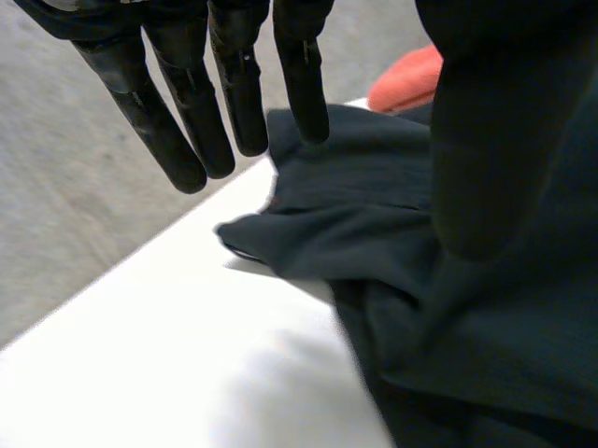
Depth of pixel column 50, row 123 from the viewer? Report lengths in centimetres. 54 centimetres
Would pixel column 3, row 189 be farther from the viewpoint than pixel column 132, row 221? (yes/no) no
Calculate the distance from pixel column 132, row 221 to pixel column 34, row 307. Report lengths in centimetres. 19 centimetres
Distance from camera to pixel column 105, row 152 minus distance to pixel column 12, row 131: what is it? Report lengths in centimetres. 8 centimetres
How much is the distance from pixel column 105, row 152 to pixel column 12, row 131? Report lengths in centimetres. 12 centimetres
distance from camera to pixel column 83, row 114? Report lengths in centimetres. 56 centimetres
